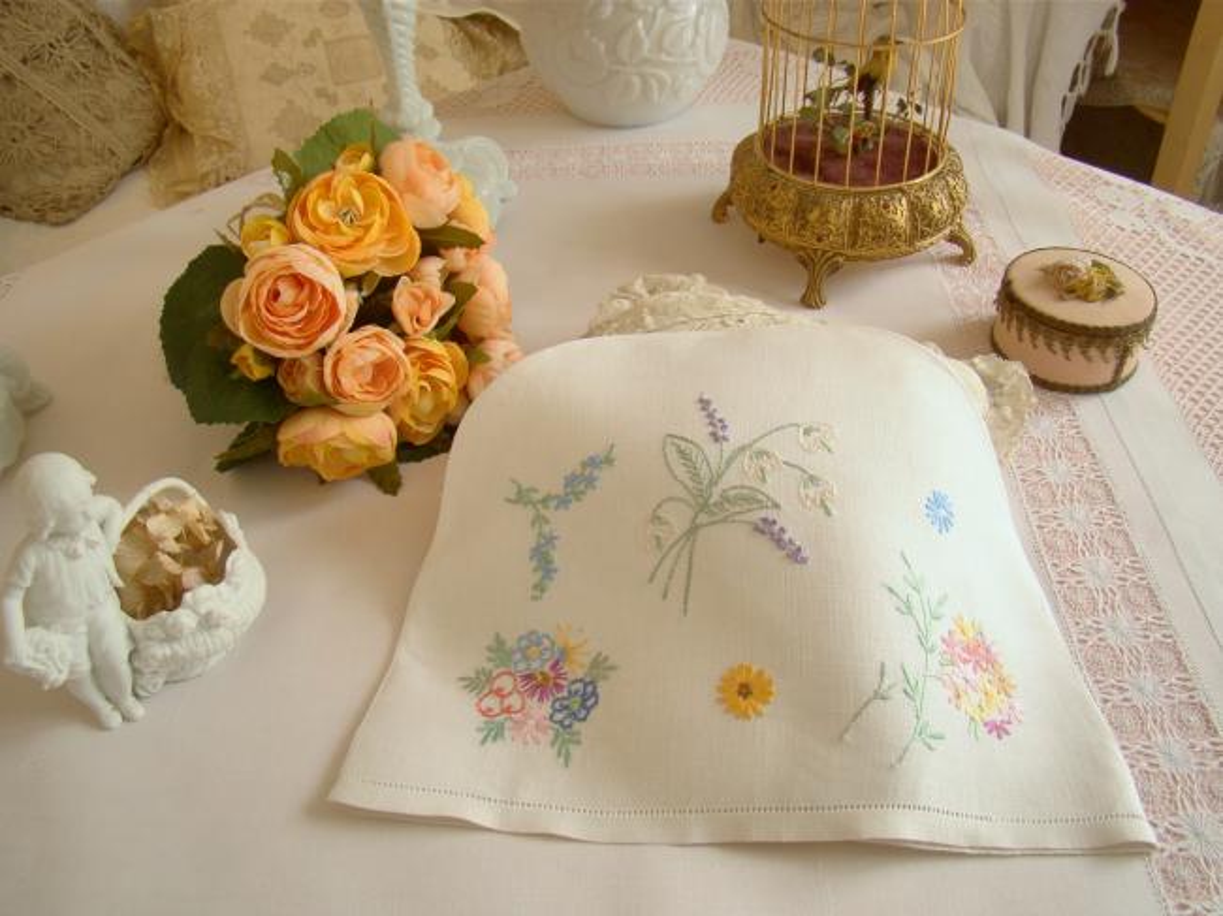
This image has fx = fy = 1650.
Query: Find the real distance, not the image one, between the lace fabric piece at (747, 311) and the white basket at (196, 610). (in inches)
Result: 13.7 inches
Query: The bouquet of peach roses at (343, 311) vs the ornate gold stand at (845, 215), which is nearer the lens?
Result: the bouquet of peach roses
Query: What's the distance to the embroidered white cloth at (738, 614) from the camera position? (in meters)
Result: 0.765 meters
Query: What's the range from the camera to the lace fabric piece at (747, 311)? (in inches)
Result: 36.8 inches
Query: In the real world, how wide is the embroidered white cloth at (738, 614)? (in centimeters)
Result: 30.6 centimeters
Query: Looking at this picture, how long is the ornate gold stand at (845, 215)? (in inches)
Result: 6.3 inches
